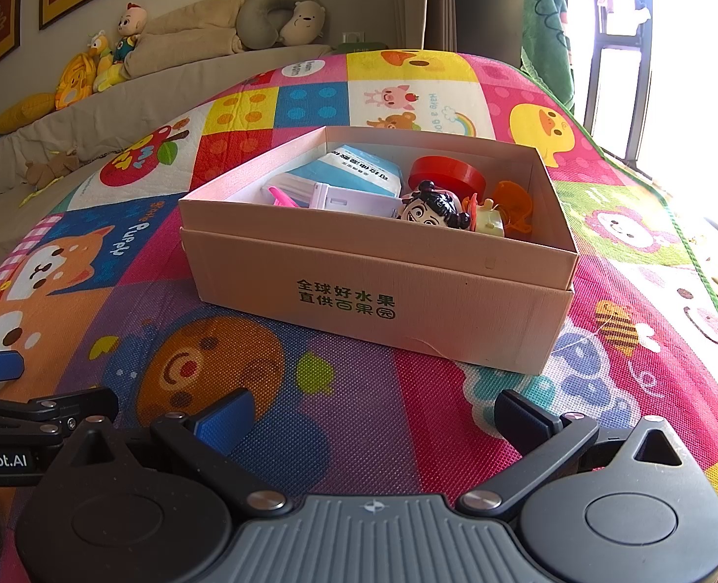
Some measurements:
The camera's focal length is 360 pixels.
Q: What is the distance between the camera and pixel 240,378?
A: approx. 16.8 cm
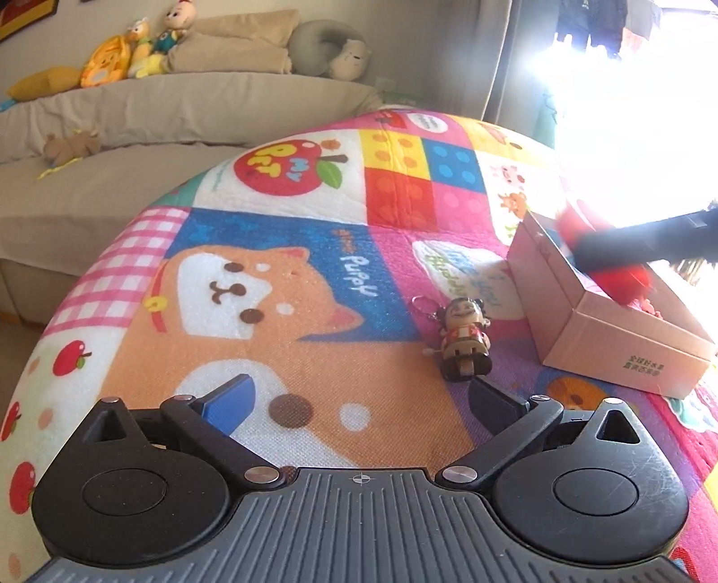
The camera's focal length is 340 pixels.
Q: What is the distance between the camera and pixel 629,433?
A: approx. 6.5 cm
